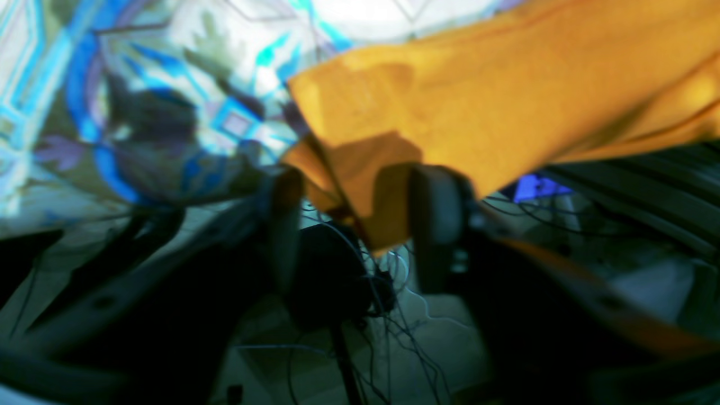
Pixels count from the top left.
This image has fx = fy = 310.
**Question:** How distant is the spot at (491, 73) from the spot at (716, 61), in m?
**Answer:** 0.109 m

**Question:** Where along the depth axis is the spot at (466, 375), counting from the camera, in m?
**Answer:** 1.581 m

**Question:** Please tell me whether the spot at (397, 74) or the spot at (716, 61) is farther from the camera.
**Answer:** the spot at (716, 61)

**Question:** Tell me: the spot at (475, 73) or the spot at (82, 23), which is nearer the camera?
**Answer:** the spot at (82, 23)

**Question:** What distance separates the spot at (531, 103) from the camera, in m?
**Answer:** 0.124 m

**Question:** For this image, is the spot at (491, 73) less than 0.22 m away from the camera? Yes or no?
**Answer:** yes

